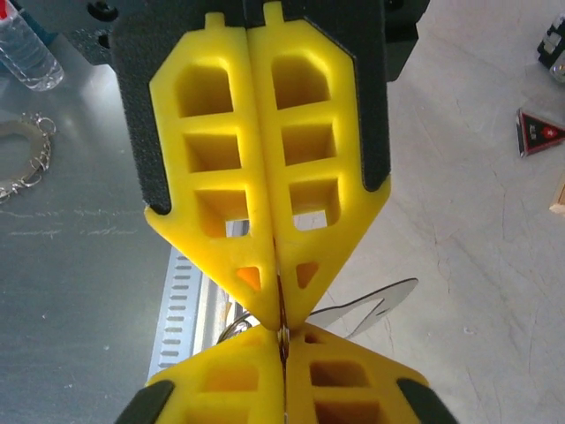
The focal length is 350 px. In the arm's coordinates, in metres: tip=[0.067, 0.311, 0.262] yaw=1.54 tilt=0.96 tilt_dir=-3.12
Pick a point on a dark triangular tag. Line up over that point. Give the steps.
Dark triangular tag: pixel (538, 132)
Going straight down, the gripper lands at: (283, 344)
Error right in the picture ~ 0.280 m
Error up in the picture ~ 0.257 m
Picture right, in the arm's axes = (cos(yaw), sin(yaw)) = (cos(1.54), sin(1.54)) = (0.031, 1.000)
Picture up, in the arm's axes = (-sin(yaw), cos(yaw)) = (-1.000, 0.031)
Move = error right * picture right + error up * picture up = 0.280 * (0.031, 1.000) + 0.257 * (-1.000, 0.031) = (-0.248, 0.288) m
New position = tip + move = (0.067, 0.311) + (-0.248, 0.288) = (-0.181, 0.599) m
Distance to move = sqrt((-0.248)**2 + 0.288**2) = 0.380 m
Lined up before moving (within 0.02 m)? 0.380 >= 0.02, so no
